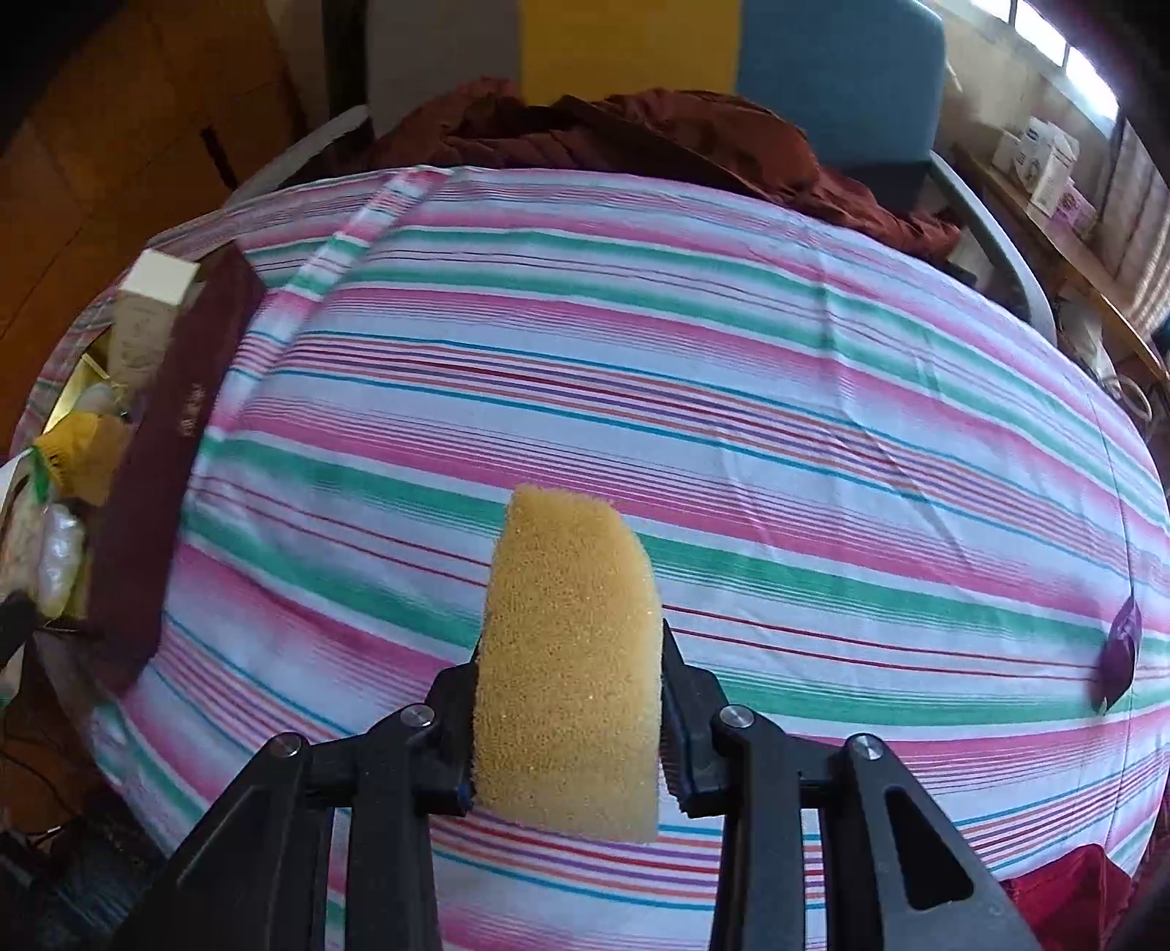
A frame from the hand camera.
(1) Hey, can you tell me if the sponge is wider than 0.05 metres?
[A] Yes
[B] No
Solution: B
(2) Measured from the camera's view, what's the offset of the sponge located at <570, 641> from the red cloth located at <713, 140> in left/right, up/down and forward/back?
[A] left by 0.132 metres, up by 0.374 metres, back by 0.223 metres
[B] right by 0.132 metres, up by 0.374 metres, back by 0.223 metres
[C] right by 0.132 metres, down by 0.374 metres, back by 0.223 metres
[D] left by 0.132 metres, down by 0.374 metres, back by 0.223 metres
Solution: D
